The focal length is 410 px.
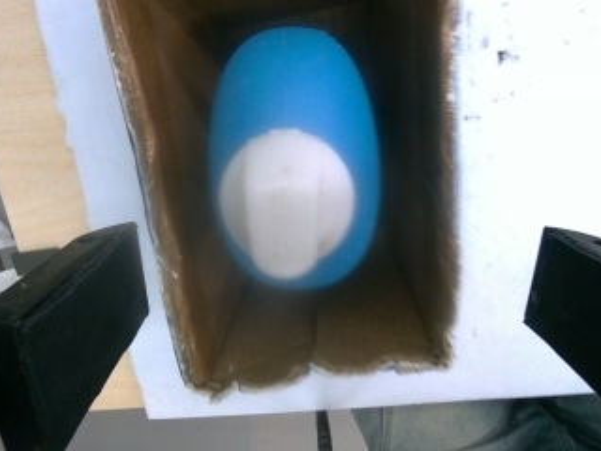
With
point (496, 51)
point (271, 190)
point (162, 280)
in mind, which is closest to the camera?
point (271, 190)

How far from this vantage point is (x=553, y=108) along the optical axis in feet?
0.878

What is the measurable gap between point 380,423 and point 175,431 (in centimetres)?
87.0

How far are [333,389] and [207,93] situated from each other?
252 millimetres

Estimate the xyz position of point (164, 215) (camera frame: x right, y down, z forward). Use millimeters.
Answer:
(-44, -3, 131)

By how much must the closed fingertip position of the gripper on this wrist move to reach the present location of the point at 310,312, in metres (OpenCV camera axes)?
(-0.004, 0.030, 0.061)

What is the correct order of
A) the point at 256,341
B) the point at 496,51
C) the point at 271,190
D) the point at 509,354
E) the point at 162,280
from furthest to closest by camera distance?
the point at 509,354, the point at 496,51, the point at 256,341, the point at 162,280, the point at 271,190

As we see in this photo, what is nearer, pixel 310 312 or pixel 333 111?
pixel 333 111

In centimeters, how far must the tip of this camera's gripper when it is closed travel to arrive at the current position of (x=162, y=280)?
6.0

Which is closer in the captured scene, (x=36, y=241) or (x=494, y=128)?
(x=494, y=128)

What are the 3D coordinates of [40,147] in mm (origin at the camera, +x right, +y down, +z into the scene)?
(-196, -59, 303)

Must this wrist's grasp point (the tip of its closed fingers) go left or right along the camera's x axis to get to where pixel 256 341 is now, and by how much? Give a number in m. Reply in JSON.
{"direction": "left", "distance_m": 0.026}

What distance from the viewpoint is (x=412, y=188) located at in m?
0.150

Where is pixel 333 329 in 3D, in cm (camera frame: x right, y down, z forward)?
(1.3, 4.1, 16.0)

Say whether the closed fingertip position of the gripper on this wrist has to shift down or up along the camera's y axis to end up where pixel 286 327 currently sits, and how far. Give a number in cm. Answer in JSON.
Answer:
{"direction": "down", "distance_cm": 3.5}

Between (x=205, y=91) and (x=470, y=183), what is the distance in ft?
0.628

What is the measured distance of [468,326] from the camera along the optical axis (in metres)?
0.310

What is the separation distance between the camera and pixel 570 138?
272mm

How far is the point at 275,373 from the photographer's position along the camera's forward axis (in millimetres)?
148

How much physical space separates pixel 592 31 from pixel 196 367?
0.986 ft

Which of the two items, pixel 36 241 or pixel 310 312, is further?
pixel 36 241

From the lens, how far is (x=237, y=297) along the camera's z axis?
195mm

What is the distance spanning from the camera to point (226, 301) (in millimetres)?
182

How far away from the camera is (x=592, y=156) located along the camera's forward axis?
0.274 metres

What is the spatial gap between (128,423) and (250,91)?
129.2 cm

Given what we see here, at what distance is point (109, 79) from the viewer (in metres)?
0.278
